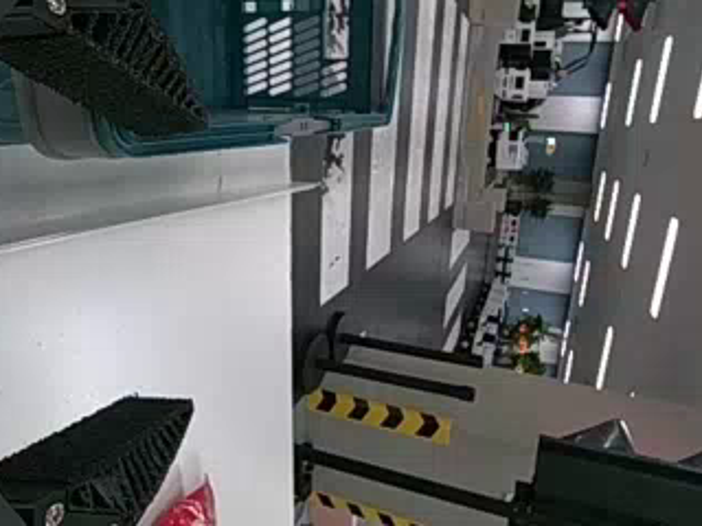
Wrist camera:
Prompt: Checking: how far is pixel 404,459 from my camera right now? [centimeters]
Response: 254.0 centimeters

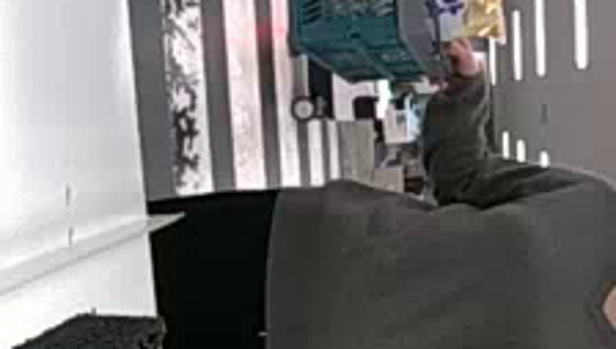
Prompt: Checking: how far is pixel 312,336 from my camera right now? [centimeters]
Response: 86.8 centimeters

